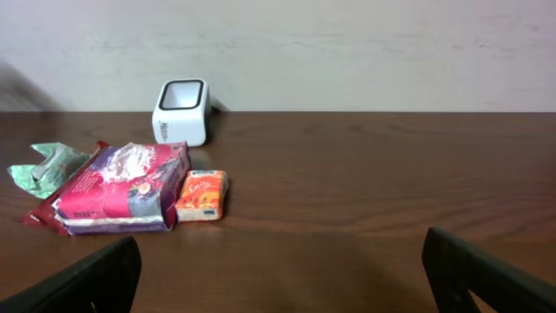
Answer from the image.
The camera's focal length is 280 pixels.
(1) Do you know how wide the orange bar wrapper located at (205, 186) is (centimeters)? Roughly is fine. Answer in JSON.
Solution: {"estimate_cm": 5}
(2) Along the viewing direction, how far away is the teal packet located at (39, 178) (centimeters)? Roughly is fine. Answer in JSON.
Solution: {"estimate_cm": 36}
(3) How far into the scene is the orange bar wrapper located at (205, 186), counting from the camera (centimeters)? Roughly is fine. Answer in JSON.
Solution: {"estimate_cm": 34}
